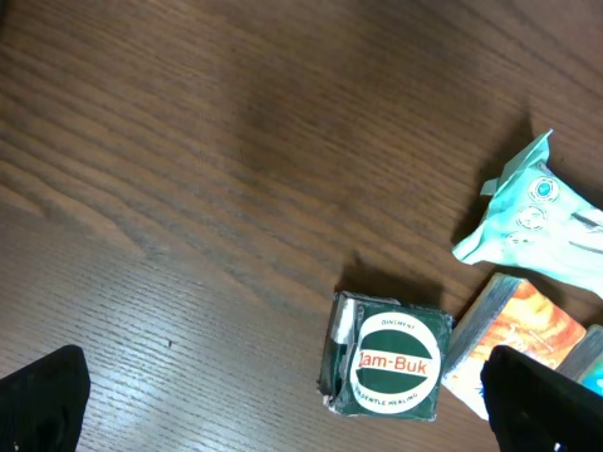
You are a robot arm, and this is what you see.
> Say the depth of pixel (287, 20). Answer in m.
0.233 m
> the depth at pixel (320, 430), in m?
0.246 m
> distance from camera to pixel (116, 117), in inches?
8.8 in
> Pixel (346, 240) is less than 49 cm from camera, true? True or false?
True
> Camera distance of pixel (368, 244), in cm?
24.5 cm
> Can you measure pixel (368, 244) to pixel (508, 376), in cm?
16.1 cm
